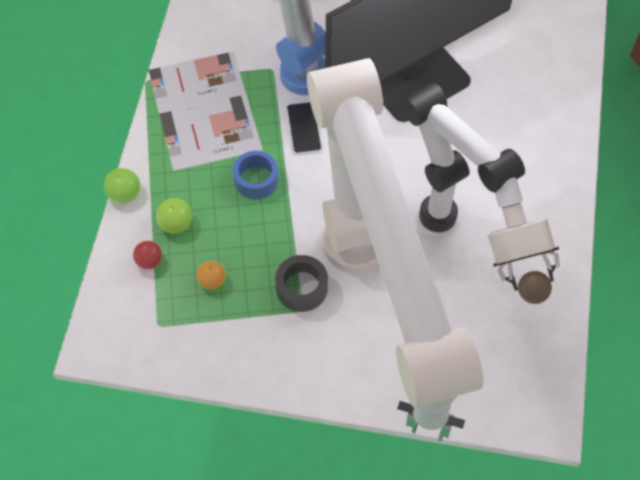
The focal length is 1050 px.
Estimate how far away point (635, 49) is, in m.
3.660
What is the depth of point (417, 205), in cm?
234.2
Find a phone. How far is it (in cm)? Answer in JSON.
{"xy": [303, 129], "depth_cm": 242.8}
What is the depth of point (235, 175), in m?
2.320
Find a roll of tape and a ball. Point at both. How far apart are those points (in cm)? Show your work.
Roll of tape: at (255, 161), depth ≈ 236.9 cm
Ball: at (534, 287), depth ≈ 204.1 cm
Gap across the image ≈ 62.7 cm
Depth gap = 236.9 - 204.1 = 32.8 cm
Total distance = √(gap across the image² + depth gap²) = √(62.7² + 32.8²) = 70.8 cm
